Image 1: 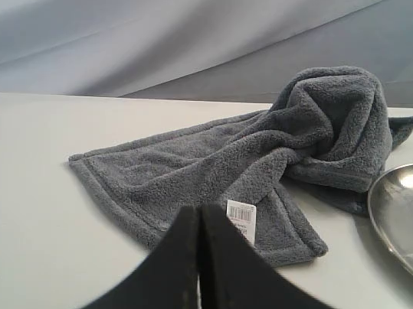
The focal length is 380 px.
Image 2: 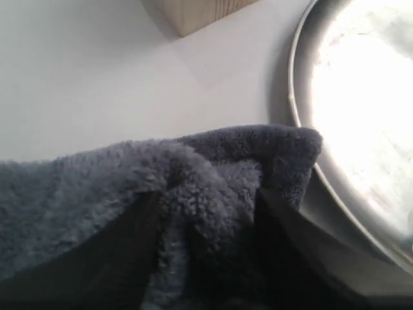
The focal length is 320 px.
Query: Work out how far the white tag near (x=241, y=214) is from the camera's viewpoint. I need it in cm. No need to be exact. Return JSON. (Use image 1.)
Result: {"answer_cm": 41}
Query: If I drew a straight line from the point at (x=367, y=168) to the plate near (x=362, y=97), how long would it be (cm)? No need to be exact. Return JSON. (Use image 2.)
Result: {"answer_cm": 5}
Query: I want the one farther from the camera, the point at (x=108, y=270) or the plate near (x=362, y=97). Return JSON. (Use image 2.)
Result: {"answer": "plate near (x=362, y=97)"}
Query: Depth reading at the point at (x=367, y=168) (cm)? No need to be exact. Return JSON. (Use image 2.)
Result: {"answer_cm": 20}
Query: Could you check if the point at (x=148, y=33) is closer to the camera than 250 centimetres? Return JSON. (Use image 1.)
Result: {"answer": true}
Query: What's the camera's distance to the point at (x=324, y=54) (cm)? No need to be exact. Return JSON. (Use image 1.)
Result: {"answer_cm": 107}
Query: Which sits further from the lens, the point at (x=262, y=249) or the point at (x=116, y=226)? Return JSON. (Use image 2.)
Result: {"answer": "point at (x=262, y=249)"}
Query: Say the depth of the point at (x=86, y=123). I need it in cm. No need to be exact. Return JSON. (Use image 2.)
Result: {"answer_cm": 20}
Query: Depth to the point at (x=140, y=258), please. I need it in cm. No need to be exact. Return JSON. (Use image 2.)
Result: {"answer_cm": 9}
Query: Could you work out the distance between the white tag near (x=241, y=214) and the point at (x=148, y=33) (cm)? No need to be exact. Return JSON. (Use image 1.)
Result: {"answer_cm": 78}
